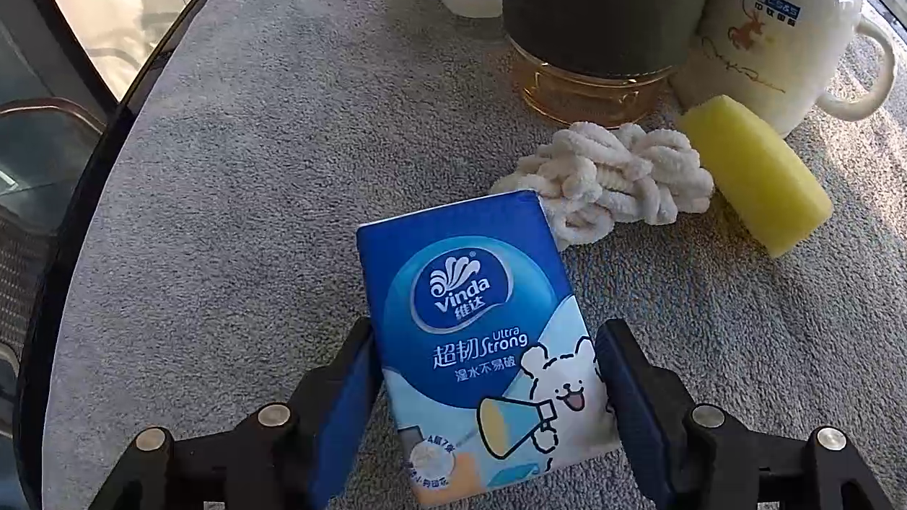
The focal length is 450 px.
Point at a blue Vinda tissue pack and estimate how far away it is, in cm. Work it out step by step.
Pixel: (485, 339)
Endpoints: (382, 369), (583, 320)
Span in pixels = √((583 − 382)² + (369 − 320)²) = 207 px
Real span ≈ 4.8 cm
Depth = focal length × real span / span in pixels = 450 × 4.8 / 207 = 10.4 cm
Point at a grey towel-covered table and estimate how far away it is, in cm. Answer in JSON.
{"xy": [262, 159], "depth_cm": 20.1}
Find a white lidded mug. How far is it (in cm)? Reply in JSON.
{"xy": [774, 22], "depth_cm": 14.2}
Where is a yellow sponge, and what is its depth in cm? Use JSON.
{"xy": [752, 173], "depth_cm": 14.1}
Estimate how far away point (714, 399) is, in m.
0.14
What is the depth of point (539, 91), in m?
0.20
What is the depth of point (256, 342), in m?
0.15
